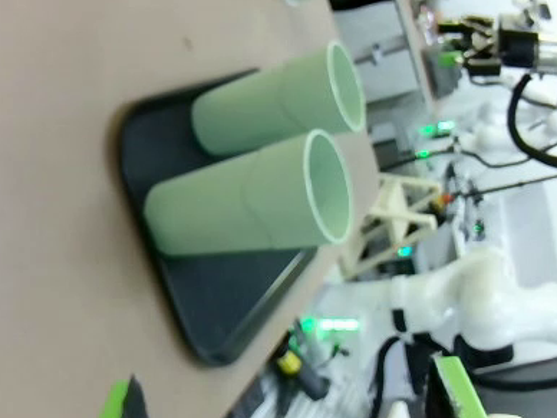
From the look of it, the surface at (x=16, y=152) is 33.0 centimeters from the camera.
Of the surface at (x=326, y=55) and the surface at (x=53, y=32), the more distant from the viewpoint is the surface at (x=326, y=55).
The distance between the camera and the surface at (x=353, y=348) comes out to 102.5 centimeters.
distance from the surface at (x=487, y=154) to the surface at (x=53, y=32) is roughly 220.9 centimeters
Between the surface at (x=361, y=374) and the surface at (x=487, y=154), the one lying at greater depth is the surface at (x=487, y=154).
